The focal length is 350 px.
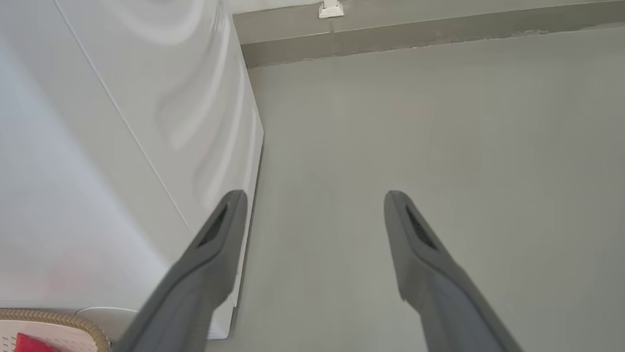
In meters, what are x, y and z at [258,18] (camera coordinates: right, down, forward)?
(-0.164, -0.481, 1.020)

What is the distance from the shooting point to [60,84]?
195mm

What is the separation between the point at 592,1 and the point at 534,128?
48.9 cm

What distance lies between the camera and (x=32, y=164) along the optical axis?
21.4cm

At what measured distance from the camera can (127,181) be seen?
0.26 metres

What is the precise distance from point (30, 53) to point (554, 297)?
22.53 inches

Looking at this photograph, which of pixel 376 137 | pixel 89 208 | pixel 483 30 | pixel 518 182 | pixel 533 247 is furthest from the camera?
pixel 483 30

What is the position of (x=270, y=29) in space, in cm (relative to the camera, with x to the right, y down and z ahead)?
(-11.8, -41.6, 95.0)

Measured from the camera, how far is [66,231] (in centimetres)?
26.9

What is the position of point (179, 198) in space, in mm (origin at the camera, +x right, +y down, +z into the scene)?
(-131, 23, 341)

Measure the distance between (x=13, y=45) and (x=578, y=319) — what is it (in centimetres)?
58.7

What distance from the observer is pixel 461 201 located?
56.4 cm

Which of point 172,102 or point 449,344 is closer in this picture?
point 449,344

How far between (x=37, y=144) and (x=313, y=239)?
1.342 feet

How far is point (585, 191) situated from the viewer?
1.784 feet

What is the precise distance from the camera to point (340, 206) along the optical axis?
59.1 centimetres

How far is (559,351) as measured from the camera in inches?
16.01

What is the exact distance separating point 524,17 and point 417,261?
3.371 feet

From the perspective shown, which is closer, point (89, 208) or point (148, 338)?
point (148, 338)

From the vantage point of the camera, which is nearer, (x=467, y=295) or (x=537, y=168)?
(x=467, y=295)

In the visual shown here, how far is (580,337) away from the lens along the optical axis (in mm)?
413

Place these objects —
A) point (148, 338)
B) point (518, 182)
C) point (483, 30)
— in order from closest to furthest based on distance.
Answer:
point (148, 338) → point (518, 182) → point (483, 30)

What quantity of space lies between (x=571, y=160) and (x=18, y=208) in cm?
74.1
